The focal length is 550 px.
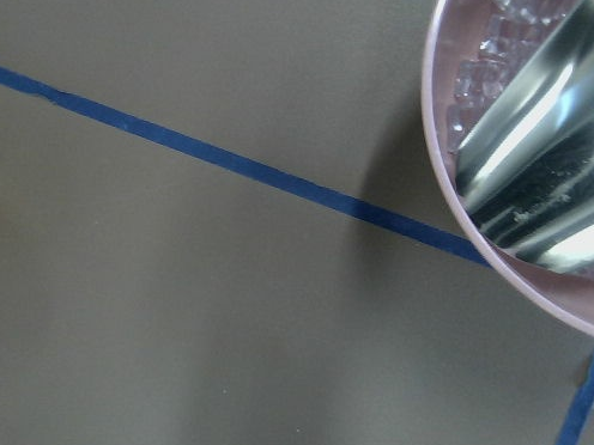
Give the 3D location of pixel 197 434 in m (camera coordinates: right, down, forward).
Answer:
(-0.058, 0.124, 0.316)

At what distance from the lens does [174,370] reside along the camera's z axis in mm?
319

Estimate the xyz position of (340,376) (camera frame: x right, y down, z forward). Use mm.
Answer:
(24, 87, 310)

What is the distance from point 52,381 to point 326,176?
0.205 m

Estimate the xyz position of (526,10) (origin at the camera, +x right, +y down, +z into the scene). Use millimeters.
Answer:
(107, -99, 267)

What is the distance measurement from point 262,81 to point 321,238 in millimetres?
96

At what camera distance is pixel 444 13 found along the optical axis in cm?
22.2

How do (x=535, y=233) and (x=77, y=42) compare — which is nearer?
(x=535, y=233)

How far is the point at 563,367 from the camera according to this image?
0.982 feet

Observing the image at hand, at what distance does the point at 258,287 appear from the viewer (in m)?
0.316

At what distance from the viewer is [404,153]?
1.018 ft

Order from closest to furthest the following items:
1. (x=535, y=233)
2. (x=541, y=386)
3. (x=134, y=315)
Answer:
(x=535, y=233), (x=541, y=386), (x=134, y=315)

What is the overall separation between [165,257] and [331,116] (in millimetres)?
125

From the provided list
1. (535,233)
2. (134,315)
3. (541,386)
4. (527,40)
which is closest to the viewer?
(535,233)

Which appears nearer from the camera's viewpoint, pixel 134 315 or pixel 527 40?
pixel 527 40

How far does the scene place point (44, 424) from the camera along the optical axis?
0.325 metres

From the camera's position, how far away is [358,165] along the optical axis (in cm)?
31.3

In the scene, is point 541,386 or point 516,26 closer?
point 516,26

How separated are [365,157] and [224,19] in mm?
115

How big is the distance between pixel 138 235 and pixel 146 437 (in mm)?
120

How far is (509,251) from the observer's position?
245 mm

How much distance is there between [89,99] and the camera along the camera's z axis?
0.329 metres

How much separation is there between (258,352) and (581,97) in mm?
203
